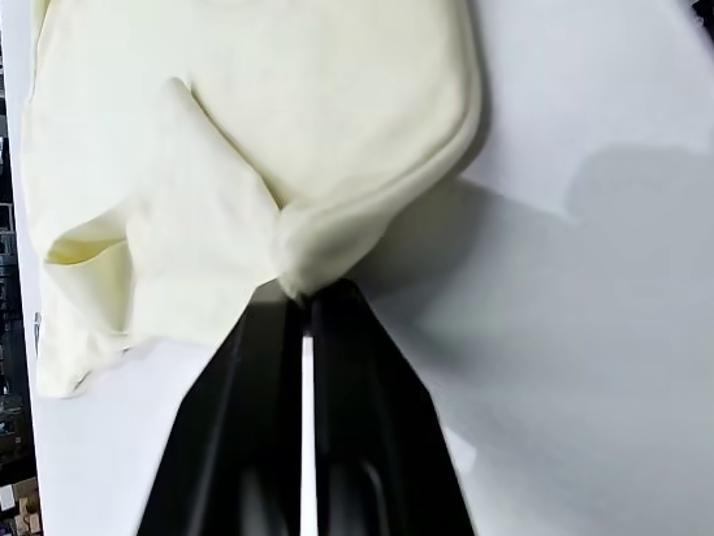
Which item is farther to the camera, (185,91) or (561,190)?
(185,91)

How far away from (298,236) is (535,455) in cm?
6.5

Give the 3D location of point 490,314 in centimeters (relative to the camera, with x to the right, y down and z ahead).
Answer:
(2.7, 0.9, 8.2)

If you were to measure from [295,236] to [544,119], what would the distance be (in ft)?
0.172

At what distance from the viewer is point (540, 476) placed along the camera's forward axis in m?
0.078

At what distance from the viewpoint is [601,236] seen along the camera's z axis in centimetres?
7.1

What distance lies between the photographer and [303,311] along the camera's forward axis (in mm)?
76

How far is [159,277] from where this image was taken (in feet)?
0.556

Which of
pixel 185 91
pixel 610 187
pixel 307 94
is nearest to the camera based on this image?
pixel 610 187

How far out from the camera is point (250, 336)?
6.9 cm

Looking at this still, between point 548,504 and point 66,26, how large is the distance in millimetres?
348

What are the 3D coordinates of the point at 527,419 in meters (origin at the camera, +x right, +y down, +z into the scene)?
(0.033, 0.030, 0.079)

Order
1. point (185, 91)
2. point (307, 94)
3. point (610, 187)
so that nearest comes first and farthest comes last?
1. point (610, 187)
2. point (307, 94)
3. point (185, 91)

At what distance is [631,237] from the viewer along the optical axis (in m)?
0.068

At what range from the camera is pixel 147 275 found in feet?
0.578

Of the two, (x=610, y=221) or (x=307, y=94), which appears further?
(x=307, y=94)

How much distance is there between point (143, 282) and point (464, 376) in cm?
15.4

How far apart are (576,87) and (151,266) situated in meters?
0.168

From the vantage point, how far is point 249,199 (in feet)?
0.378

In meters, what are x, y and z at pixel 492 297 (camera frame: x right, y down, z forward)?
(0.027, 0.006, 0.082)

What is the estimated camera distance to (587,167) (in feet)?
0.234
